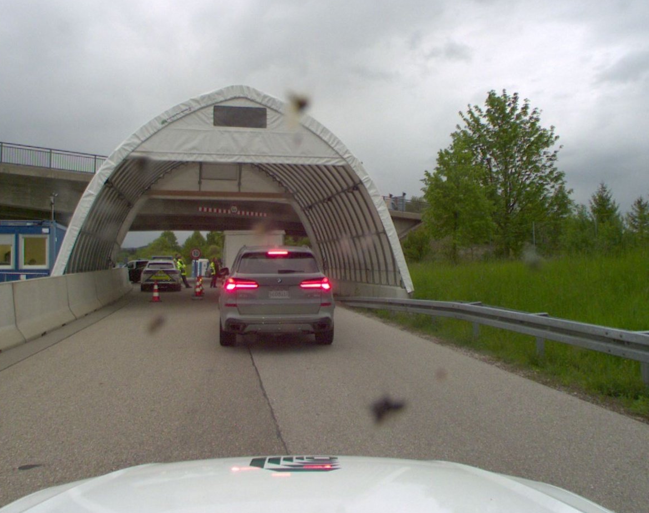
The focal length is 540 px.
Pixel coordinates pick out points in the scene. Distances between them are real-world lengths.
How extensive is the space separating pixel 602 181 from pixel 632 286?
5469 centimetres

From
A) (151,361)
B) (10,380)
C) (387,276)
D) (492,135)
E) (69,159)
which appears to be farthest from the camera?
(492,135)

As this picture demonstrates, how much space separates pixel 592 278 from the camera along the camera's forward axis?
37.4 ft

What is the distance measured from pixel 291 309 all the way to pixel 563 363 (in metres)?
4.02

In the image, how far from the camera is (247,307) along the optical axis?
860 centimetres

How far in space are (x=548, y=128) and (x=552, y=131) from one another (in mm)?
368

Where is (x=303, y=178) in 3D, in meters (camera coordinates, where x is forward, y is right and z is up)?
(23.00, -0.97, 3.29)

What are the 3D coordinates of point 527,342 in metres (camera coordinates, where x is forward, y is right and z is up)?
(8.67, 3.13, -1.32)

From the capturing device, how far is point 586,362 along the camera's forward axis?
7.74 meters

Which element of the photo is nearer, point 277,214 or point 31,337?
point 31,337

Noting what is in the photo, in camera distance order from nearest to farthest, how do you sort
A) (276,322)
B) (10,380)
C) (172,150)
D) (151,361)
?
(10,380) < (151,361) < (276,322) < (172,150)

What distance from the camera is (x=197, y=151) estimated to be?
1570 cm

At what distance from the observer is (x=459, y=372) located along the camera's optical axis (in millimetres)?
7235

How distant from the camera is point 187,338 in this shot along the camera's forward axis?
992 cm

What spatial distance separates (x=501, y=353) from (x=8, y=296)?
8562 millimetres

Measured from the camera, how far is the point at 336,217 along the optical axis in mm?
22644

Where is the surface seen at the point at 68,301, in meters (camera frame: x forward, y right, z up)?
(13.10, -6.48, -1.11)

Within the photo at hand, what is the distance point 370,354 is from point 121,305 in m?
11.4

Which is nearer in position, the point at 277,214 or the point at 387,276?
the point at 387,276

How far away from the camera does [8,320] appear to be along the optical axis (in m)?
9.41

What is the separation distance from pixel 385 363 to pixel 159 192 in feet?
64.7

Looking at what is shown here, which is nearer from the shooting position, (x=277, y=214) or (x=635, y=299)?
(x=635, y=299)

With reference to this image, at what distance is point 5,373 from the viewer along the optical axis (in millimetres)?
6929
